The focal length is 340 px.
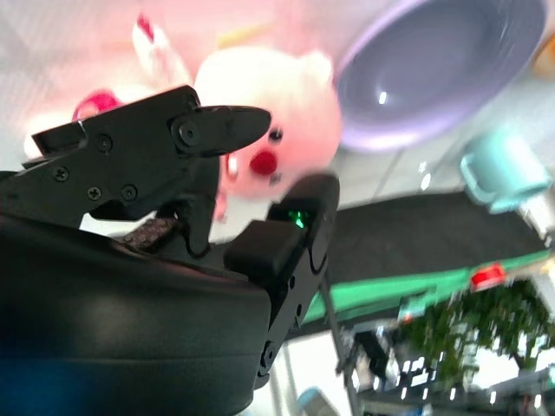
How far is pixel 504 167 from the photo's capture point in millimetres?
454

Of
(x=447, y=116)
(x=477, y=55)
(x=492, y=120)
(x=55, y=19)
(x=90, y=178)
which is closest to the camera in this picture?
(x=90, y=178)

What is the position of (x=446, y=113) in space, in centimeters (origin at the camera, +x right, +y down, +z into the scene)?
(18.1, -10.5, 37.1)

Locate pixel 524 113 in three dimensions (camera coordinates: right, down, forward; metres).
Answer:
(0.334, -0.132, 0.462)

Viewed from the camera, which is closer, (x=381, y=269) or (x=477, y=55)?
(x=477, y=55)

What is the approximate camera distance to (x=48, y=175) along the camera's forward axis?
0.07m

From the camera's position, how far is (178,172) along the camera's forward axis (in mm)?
88

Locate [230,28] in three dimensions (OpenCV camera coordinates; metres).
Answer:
(-0.035, -0.129, 0.241)

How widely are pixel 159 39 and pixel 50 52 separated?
0.229ft

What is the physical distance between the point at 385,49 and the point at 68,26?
0.24 meters

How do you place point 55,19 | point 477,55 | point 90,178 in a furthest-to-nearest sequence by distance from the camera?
point 477,55, point 55,19, point 90,178

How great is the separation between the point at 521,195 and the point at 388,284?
1.705 ft

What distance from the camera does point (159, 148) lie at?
8.4 cm

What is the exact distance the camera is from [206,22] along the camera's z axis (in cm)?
23.2

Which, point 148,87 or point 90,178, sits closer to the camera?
point 90,178

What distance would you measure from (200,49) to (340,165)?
0.26 meters

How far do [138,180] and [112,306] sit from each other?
3.4 cm

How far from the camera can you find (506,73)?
31.6 centimetres

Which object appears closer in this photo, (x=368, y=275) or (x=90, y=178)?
(x=90, y=178)

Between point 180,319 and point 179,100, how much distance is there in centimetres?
5.4

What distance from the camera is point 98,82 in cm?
25.1

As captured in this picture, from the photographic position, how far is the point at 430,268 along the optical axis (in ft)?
3.14

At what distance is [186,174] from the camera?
9.0 cm
